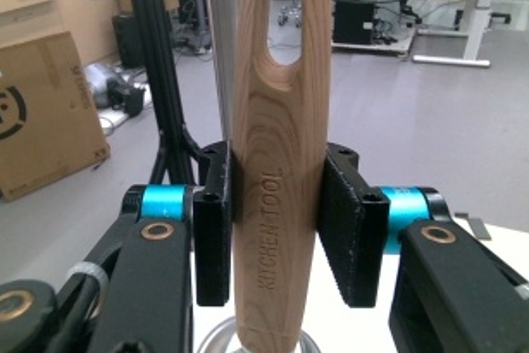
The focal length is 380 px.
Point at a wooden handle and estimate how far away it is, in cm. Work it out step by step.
Position in the image: (281, 92)
Endpoints: (233, 150), (324, 155)
Size in pixels = √((324 − 233)² + (155 − 150)²) = 91 px
True size ≈ 2.3 cm
Distance from the camera = focal length × true size ÷ size in pixels = 380 × 2.3 ÷ 91 = 9.6 cm
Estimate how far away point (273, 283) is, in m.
0.11
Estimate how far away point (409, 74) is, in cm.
257.5
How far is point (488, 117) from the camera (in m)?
2.02
